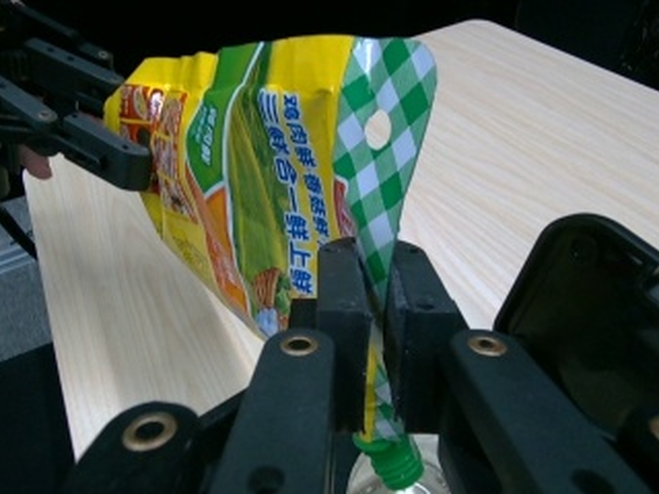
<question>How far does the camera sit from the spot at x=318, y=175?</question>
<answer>10.4 cm.</answer>
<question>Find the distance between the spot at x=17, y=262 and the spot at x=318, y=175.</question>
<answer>136.9 cm.</answer>
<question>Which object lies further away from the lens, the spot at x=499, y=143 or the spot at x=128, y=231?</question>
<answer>The spot at x=499, y=143.</answer>
